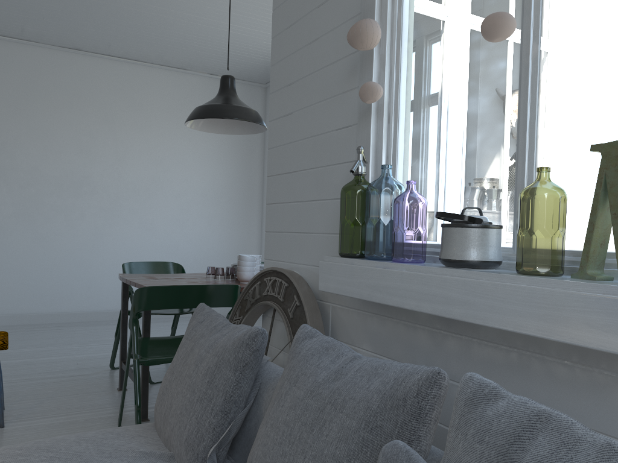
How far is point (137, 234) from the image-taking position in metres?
7.66

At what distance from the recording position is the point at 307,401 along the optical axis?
54.4 inches

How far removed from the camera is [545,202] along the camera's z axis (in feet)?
28.4

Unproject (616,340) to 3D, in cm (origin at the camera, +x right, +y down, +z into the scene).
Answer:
(60, 20, 105)

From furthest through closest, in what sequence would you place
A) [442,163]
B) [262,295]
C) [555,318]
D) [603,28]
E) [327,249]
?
[262,295] > [327,249] > [442,163] > [603,28] > [555,318]

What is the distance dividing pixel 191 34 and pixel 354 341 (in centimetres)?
546

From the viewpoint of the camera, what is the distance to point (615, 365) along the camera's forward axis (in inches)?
48.0

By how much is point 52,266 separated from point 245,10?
164 inches

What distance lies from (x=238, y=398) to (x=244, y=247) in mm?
6820

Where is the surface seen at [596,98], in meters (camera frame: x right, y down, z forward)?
(0.72, -0.36, 1.34)

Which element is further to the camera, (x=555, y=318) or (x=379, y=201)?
(x=379, y=201)

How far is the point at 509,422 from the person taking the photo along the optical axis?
93 centimetres

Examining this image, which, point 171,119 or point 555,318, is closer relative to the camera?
point 555,318

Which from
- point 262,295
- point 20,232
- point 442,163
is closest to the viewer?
point 442,163

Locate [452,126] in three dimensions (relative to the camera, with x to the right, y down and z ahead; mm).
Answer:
(477, -383, 1780)

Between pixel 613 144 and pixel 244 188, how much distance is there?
751 cm

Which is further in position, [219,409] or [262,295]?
[262,295]

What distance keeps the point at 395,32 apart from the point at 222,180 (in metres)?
6.46

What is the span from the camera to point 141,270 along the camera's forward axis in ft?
16.4

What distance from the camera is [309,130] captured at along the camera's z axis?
2482 millimetres

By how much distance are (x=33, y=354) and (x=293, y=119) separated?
166 inches

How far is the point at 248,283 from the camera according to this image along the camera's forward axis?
2.88 meters

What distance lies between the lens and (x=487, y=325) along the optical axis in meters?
1.33
